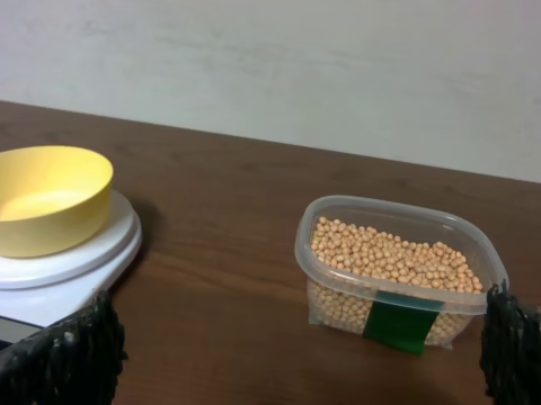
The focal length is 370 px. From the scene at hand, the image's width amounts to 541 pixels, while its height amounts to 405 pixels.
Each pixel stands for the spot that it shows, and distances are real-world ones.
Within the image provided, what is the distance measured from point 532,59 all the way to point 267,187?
408mm

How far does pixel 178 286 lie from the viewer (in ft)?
1.080

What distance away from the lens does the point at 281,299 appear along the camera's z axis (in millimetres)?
319

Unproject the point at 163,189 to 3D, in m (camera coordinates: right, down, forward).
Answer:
(-0.132, -0.016, 0.466)

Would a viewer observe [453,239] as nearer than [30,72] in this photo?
Yes

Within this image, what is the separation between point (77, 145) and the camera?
562 millimetres

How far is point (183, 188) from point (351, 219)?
238 millimetres

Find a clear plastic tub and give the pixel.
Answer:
[397, 272]

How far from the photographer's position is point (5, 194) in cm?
32.3

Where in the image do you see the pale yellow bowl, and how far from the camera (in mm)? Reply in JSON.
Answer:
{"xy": [27, 197], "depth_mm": 332}

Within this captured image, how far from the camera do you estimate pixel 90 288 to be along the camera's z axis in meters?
0.287

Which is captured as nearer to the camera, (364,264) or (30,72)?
(364,264)

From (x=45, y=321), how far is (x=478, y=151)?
590 millimetres

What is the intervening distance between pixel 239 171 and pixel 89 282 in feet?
0.880

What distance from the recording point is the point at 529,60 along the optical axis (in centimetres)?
48.0

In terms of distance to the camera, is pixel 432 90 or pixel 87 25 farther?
pixel 87 25

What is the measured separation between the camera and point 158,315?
301mm

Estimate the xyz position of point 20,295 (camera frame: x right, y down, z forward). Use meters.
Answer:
(-0.178, 0.067, 0.273)

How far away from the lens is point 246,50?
545 mm
